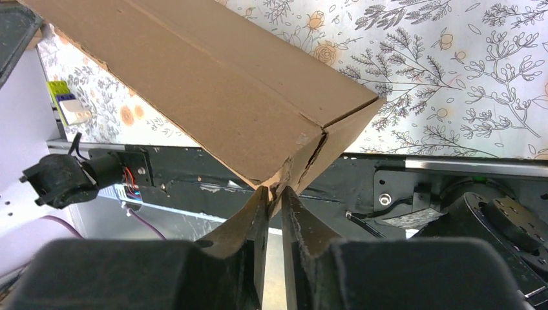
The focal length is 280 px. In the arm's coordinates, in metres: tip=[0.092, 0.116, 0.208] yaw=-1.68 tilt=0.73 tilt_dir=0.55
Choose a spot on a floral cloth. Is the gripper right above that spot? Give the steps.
Floral cloth: pixel (448, 55)
Where the gripper would land: (363, 123)
Offset right in the image ≈ 0.074 m
Offset up in the image ≈ 0.072 m
Image right, in the arm's axes = (cos(yaw), sin(yaw)) = (cos(-1.68), sin(-1.68)) = (-0.109, -0.994)
Image up, in the arm's axes = (-sin(yaw), cos(yaw)) = (0.994, -0.109)
Move = offset right × image right + offset up × image up = 0.074 × (-0.109, -0.994) + 0.072 × (0.994, -0.109) = (0.064, -0.081) m
New position = tip + move = (0.092, 0.116) + (0.064, -0.081) = (0.156, 0.035) m
Length of the move = √(0.064² + (-0.081)²) = 0.103 m
Lined up (within 0.02 m)? 0.103 ≥ 0.02, so no
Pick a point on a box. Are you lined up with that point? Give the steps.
Box: pixel (273, 111)
Where the gripper would land: (363, 123)
Offset right in the image ≈ -0.009 m
Offset up in the image ≈ 0.040 m
Image right, in the arm's axes = (cos(yaw), sin(yaw)) = (cos(-1.68), sin(-1.68)) = (-0.109, -0.994)
Image up, in the arm's axes = (-sin(yaw), cos(yaw)) = (0.994, -0.109)
Move = offset right × image right + offset up × image up = -0.009 × (-0.109, -0.994) + 0.040 × (0.994, -0.109) = (0.041, 0.005) m
New position = tip + move = (0.092, 0.116) + (0.041, 0.005) = (0.133, 0.121) m
Length of the move = √(0.041² + 0.005²) = 0.041 m
Lined up (within 0.02 m)? 0.041 ≥ 0.02, so no
